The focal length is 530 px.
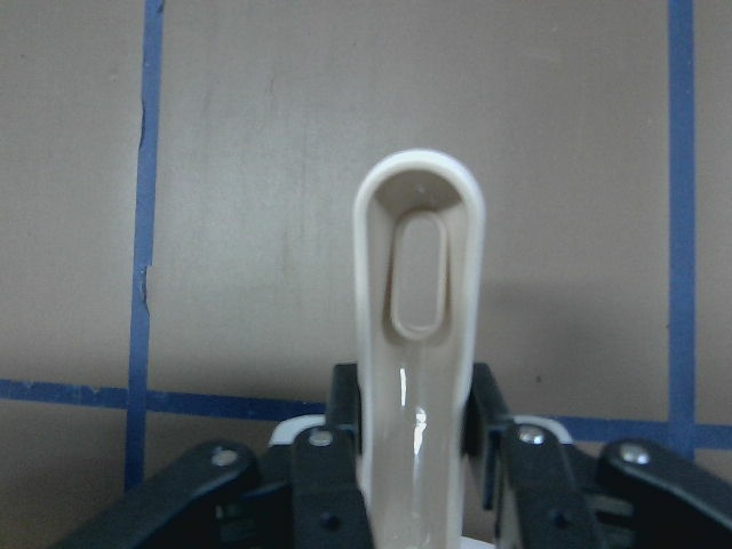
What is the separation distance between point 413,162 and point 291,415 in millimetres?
143

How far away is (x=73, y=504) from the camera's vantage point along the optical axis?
10.05 inches

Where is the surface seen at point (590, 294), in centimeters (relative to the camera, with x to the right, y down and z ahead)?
(9.3, 0.9, 22.3)

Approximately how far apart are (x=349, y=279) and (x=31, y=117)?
197mm

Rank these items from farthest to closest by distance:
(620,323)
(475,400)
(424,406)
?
1. (620,323)
2. (424,406)
3. (475,400)

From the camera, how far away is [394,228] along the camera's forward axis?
159 millimetres

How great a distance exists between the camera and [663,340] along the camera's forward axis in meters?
0.216

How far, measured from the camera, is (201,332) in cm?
25.4

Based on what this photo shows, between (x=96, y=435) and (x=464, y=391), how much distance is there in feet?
0.667

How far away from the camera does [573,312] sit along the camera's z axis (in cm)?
22.4

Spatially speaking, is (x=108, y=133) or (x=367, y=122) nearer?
(x=367, y=122)

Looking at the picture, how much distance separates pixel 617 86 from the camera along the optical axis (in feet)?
0.755

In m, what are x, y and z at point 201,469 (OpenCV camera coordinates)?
(-0.031, 0.036, 0.096)

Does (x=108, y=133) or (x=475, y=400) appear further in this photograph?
(x=108, y=133)

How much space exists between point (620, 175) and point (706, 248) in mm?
45

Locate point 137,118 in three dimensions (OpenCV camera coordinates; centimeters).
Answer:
(-12.0, -8.0, 27.2)

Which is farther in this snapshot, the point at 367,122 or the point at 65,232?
the point at 65,232

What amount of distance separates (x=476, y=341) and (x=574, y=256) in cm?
5.5

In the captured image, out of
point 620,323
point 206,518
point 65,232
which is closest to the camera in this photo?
point 206,518

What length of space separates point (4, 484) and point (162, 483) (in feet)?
0.778

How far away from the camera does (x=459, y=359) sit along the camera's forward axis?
0.149 metres

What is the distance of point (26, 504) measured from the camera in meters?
0.260

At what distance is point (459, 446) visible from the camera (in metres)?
0.144
